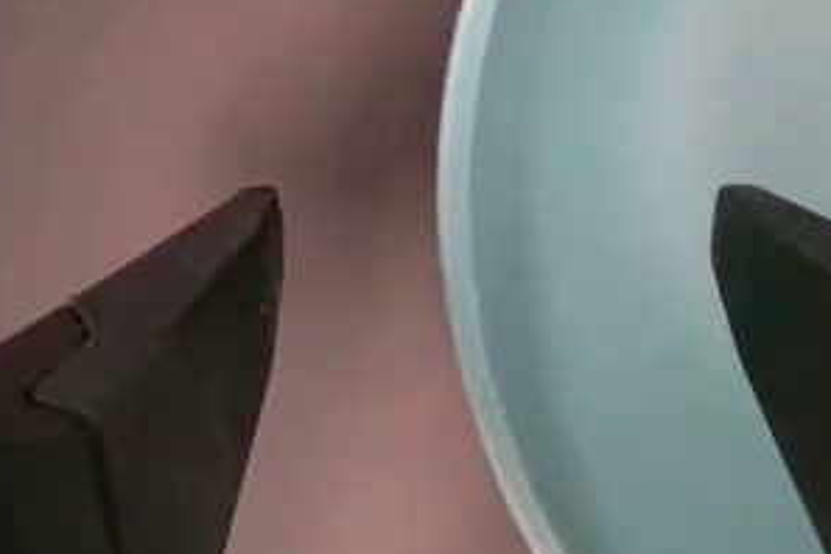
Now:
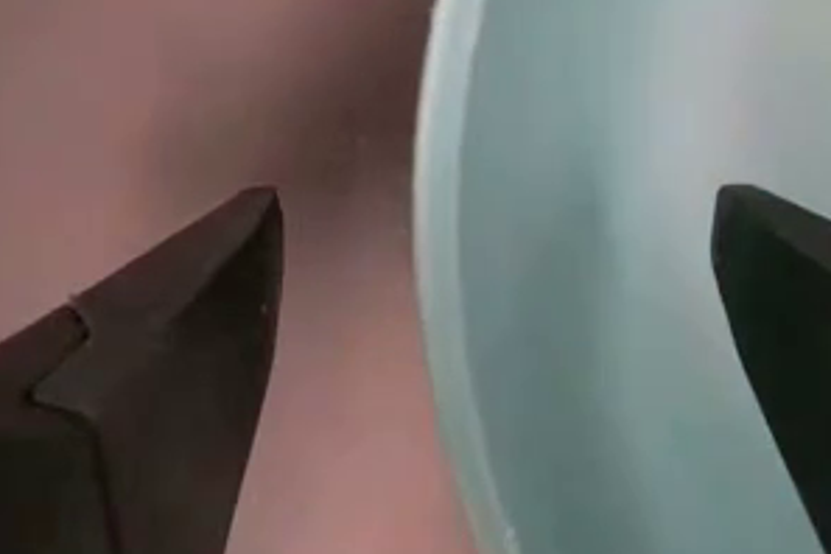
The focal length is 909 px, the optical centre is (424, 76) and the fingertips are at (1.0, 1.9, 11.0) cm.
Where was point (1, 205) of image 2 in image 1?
[77, 189]
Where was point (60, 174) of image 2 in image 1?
[129, 163]
